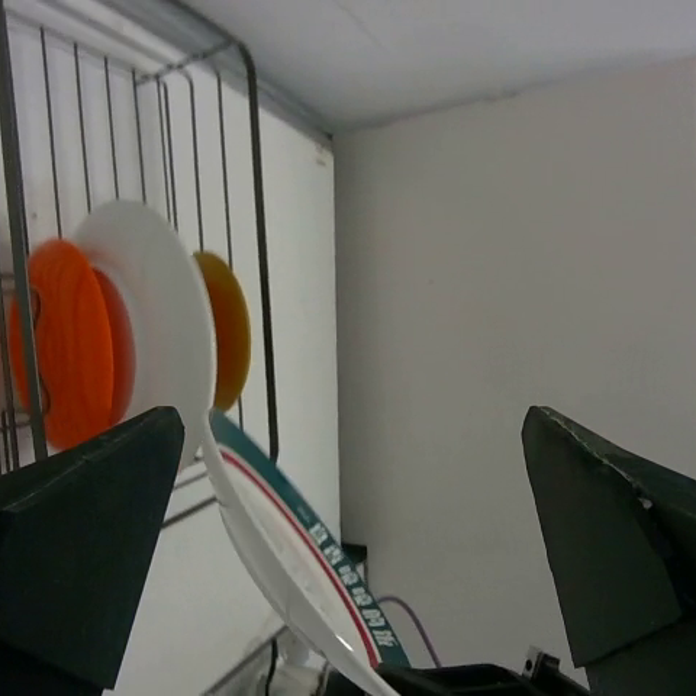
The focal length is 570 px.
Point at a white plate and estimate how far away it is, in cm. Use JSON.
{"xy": [126, 239], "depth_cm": 35.8}
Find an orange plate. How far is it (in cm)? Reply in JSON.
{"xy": [226, 297], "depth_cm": 46.5}
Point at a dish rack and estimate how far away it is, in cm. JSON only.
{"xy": [39, 158], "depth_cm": 44.4}
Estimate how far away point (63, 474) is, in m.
0.095
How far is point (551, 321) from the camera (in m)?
0.857
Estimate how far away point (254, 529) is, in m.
0.273
